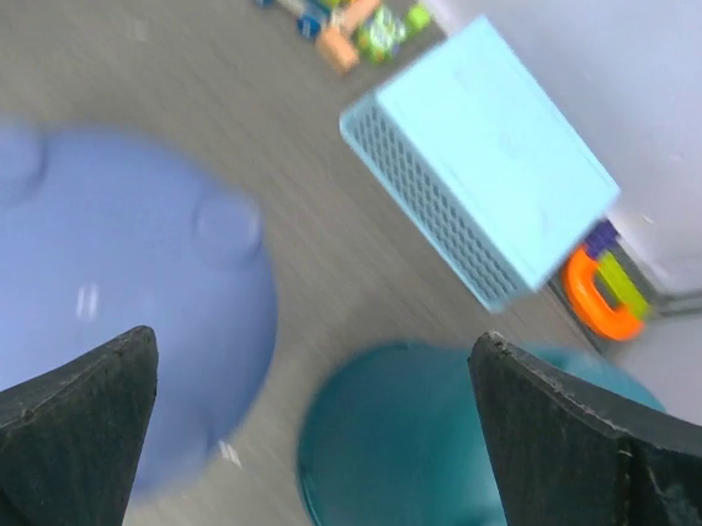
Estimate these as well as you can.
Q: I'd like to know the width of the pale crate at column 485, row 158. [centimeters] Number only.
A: 25.8
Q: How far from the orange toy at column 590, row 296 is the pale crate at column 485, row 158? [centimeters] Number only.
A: 22.9
